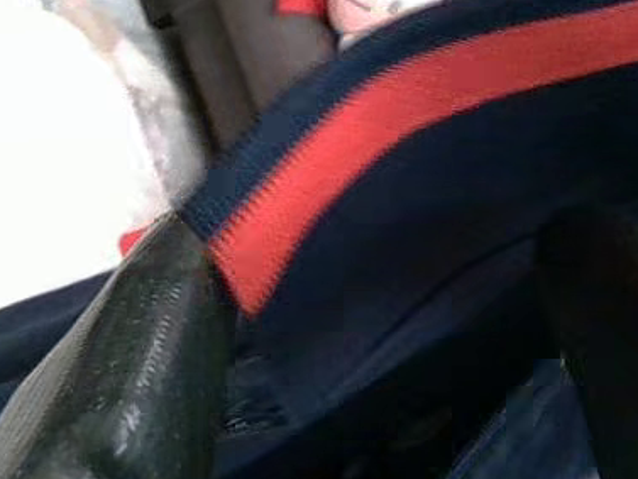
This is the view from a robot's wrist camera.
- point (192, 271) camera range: 73 mm
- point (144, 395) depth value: 63 mm
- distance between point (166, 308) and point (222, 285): 9 mm
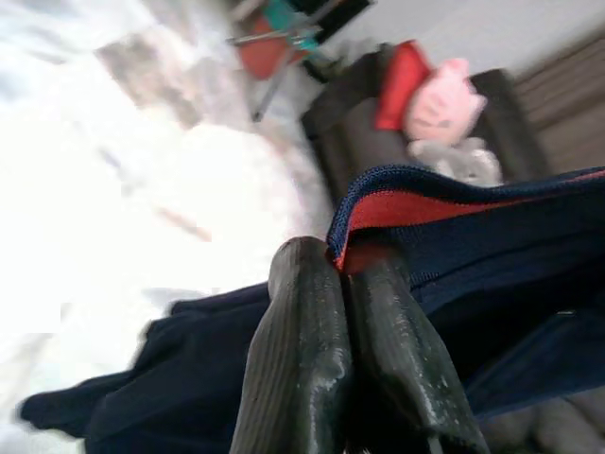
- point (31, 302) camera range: 657 mm
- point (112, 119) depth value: 940 mm
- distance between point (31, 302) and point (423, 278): 755 mm
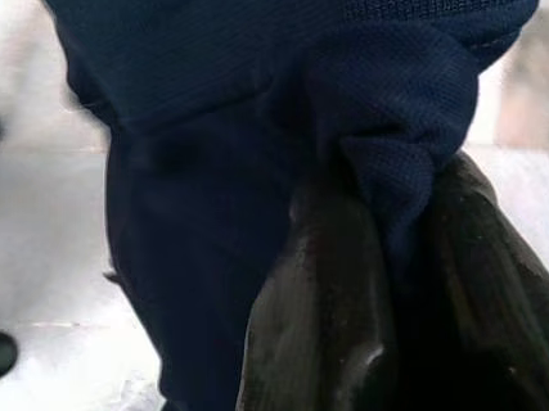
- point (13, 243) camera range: 703 mm
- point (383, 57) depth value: 71 mm
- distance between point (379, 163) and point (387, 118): 7 mm
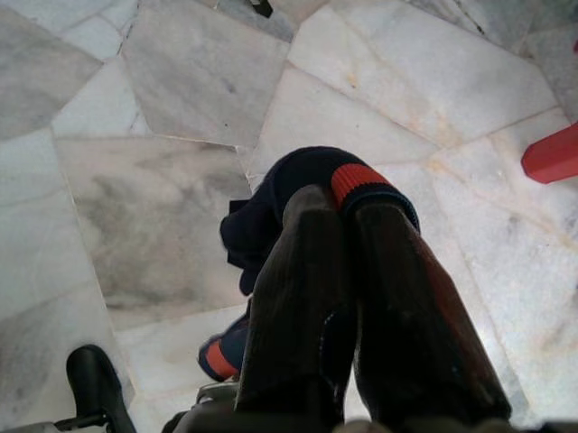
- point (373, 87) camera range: 704 mm
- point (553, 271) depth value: 693 mm
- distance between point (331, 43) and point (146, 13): 366 mm
